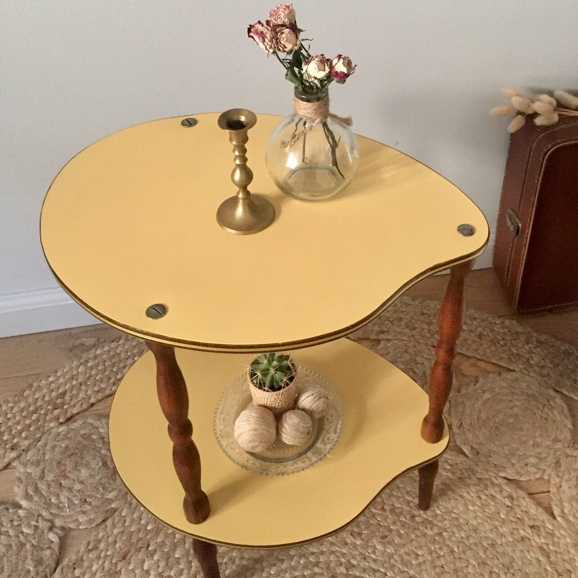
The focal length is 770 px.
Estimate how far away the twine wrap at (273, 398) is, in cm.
99.7
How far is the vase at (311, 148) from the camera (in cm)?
76.4
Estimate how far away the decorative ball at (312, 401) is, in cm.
100.9
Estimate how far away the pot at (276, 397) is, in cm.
99.7
